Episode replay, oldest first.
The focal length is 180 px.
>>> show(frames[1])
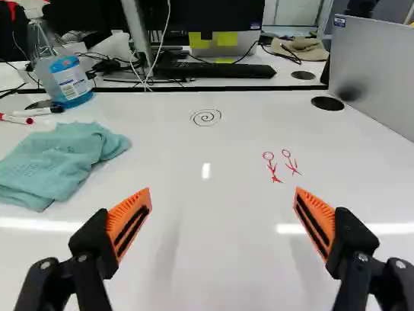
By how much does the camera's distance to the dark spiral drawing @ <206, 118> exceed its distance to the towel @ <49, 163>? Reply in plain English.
The range offset of the dark spiral drawing @ <206, 118> beyond the towel @ <49, 163> is 14.0 centimetres.
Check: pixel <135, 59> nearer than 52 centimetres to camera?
no
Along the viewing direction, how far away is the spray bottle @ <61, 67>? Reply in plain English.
The distance from the camera to the spray bottle @ <61, 67> is 48.2 centimetres.
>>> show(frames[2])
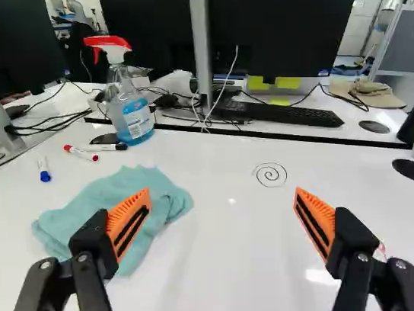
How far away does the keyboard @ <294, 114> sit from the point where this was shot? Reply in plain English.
In camera coordinates, the keyboard @ <294, 114> has a depth of 60.3 centimetres.
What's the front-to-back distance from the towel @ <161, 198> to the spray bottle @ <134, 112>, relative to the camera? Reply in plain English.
The camera's distance to the spray bottle @ <134, 112> is greater than its distance to the towel @ <161, 198> by 18.9 centimetres.
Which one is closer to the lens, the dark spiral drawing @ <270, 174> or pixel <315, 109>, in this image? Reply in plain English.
Looking at the dark spiral drawing @ <270, 174> and pixel <315, 109>, what sits nearer the lens is the dark spiral drawing @ <270, 174>.
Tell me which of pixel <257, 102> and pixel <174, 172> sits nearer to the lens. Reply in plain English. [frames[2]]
Of pixel <257, 102> and pixel <174, 172>, nearest the camera position is pixel <174, 172>.
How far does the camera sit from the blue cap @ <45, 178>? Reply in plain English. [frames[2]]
From where the picture was taken, the blue cap @ <45, 178> is about 42.4 centimetres away.
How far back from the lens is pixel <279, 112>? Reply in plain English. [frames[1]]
The estimated depth of pixel <279, 112> from the camera is 47.8 centimetres.
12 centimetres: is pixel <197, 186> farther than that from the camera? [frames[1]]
yes
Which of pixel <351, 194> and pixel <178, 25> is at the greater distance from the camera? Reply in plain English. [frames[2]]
Of pixel <351, 194> and pixel <178, 25>, the one sitting further away is pixel <178, 25>.
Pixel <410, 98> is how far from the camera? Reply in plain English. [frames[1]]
The range from the camera to pixel <410, 98> is 31.7 centimetres.
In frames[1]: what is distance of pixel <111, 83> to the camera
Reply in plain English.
From the lens, pixel <111, 83> is about 65.8 centimetres away.
